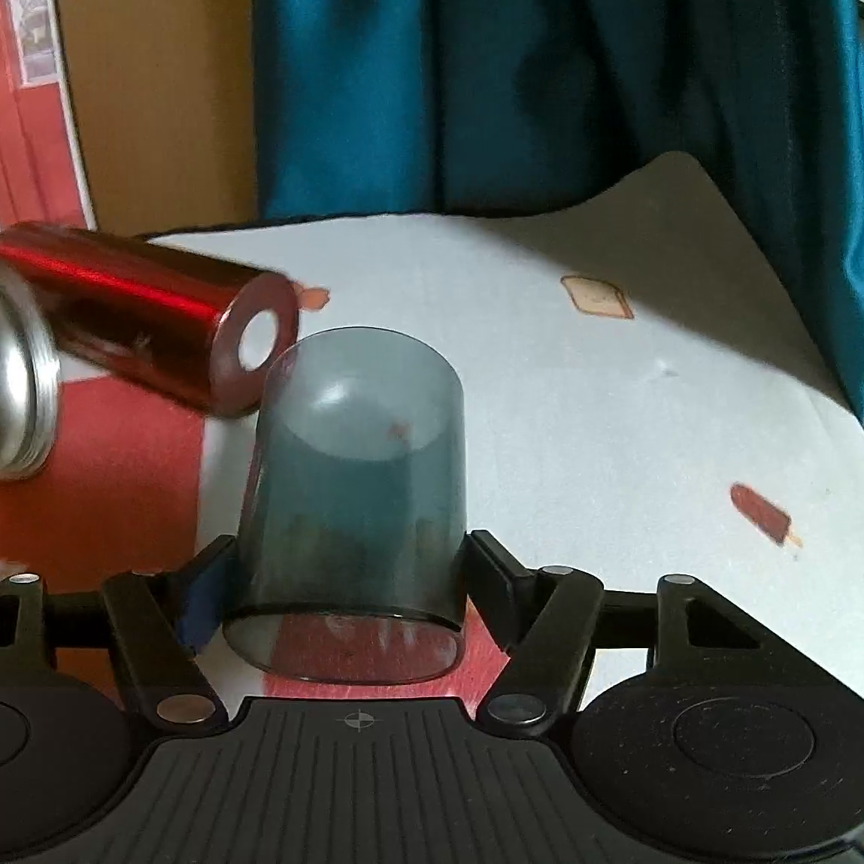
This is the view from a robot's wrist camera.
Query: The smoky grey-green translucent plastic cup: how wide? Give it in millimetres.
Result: 53 millimetres
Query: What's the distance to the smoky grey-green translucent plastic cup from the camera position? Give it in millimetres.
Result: 119 millimetres
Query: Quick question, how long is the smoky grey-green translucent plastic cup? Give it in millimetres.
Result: 92 millimetres
